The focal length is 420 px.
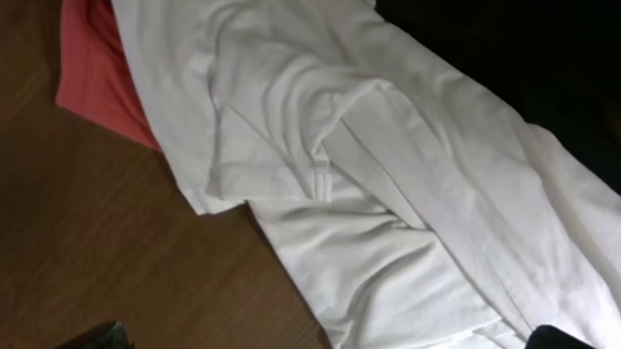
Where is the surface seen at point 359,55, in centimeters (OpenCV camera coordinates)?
(3.5, -8.4, 30.0)

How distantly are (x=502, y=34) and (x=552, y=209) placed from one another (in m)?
0.13

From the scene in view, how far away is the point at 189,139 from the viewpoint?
0.29m

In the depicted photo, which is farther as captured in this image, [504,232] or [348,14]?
[348,14]

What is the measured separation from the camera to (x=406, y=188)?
273mm

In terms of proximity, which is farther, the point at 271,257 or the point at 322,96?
the point at 271,257

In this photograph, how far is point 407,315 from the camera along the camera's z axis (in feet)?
0.91

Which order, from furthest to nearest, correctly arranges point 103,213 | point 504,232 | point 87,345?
point 103,213
point 504,232
point 87,345

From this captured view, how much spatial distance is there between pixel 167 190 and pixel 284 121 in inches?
3.91

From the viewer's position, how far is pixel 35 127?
30.3cm

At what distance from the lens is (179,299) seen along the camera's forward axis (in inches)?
11.54

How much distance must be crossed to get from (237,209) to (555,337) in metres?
0.24

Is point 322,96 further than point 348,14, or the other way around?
point 348,14

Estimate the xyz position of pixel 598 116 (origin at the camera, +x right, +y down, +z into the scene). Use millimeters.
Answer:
(218, -44, 310)

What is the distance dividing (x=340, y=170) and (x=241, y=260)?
96 millimetres

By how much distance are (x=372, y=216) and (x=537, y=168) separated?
0.12m

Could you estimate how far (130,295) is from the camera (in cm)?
29.2

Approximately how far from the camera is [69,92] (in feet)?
0.97

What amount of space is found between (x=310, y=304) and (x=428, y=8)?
231mm

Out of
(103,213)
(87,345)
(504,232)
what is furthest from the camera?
(103,213)

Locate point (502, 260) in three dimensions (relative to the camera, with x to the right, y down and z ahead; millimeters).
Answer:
(129, 58, 275)

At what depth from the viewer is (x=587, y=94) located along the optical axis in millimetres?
306

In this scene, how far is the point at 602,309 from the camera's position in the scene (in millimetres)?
281
